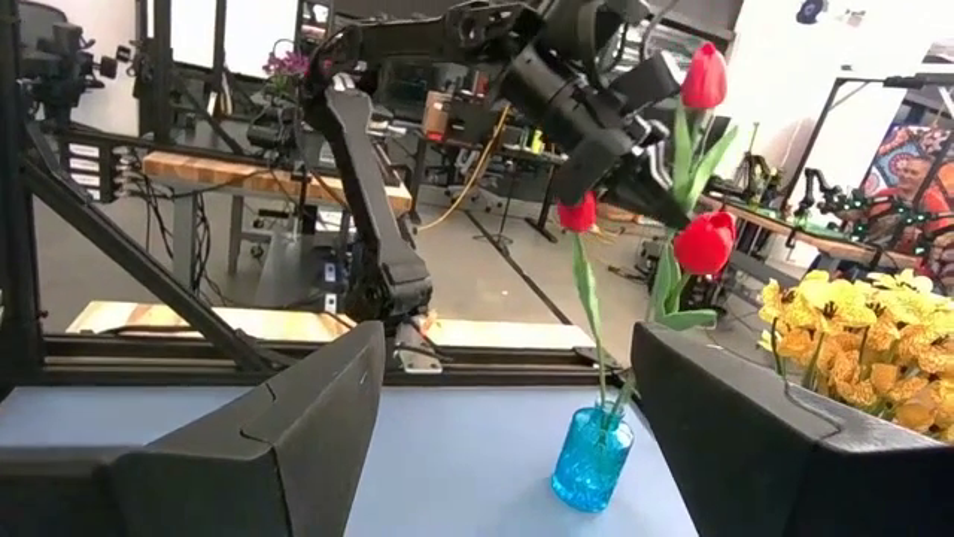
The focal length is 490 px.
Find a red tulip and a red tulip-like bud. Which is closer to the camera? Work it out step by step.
Red tulip: at (577, 215), depth ≈ 36.6 cm
Red tulip-like bud: at (704, 243), depth ≈ 31.8 cm
Compare the depths: 31.8 < 36.6
Answer: red tulip-like bud
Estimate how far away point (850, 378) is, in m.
0.257
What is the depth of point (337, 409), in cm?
7.5
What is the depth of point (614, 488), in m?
0.527
